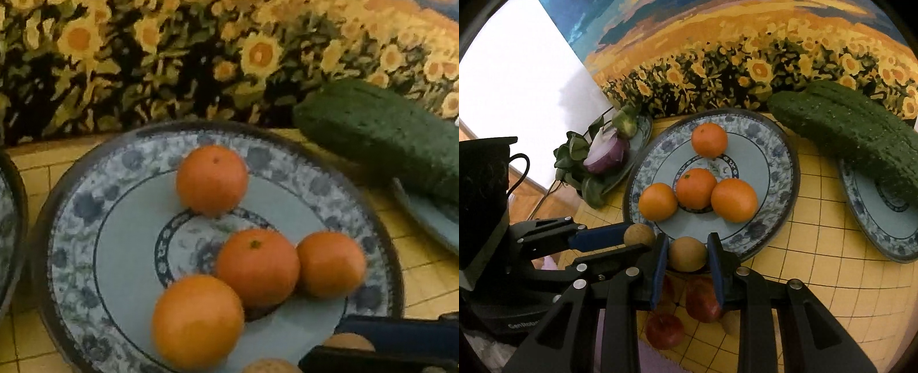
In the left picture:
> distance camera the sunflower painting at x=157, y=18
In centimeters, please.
Approx. 20.7 cm
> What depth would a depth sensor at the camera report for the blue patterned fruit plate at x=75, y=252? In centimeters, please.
Approx. 16.4 cm
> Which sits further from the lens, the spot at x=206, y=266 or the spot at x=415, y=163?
The spot at x=415, y=163
